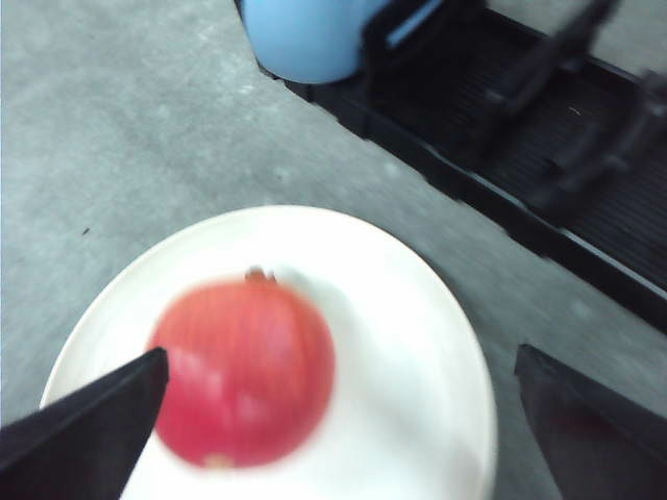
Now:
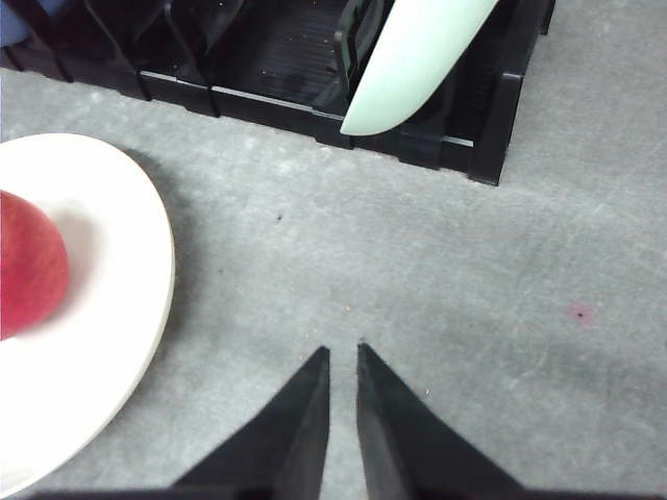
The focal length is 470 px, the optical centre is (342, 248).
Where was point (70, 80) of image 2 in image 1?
[366, 137]
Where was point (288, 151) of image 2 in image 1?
[635, 348]
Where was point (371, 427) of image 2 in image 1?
on the gripper
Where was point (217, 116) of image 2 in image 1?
[543, 257]
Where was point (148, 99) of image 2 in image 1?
[459, 200]
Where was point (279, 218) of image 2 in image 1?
hidden
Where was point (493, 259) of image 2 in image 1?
out of view
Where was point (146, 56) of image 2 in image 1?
[482, 157]
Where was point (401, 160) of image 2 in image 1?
out of view
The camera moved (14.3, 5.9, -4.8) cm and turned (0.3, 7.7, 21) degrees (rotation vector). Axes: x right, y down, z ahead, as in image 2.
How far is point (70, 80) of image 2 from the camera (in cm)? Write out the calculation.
In image 1: (366, 137)
Lens distortion: small
Without the rotation = (366, 137) rotated by (-0.3, -7.7, -21) degrees = (263, 149)
Disparity in x = 263 - 70 = 193 px
Pixels from centre = 263 - 342 = -79 px
Depth = (focal length * move right - pixels from centre * move ahead) / disparity = (470 * 14.3 - (-79) * (-4.8)) / 193 = (6721 - 379.2) / 193 = 6341.8 / 193 = 32.9 cm
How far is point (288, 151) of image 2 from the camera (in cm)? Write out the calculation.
In image 1: (635, 348)
Lens distortion: small
Without the rotation = (635, 348) rotated by (-0.3, -7.7, -21) degrees = (570, 250)
Disparity in x = 570 - 288 = 282 px
Pixels from centre = 570 - 342 = 228 px
Depth = (focal length * move right - pixels from centre * move ahead) / disparity = (470 * 14.3 - 228 * (-4.8)) / 282 = (6721 - (-1094.4)) / 282 = 7815.4 / 282 = 27.7 cm
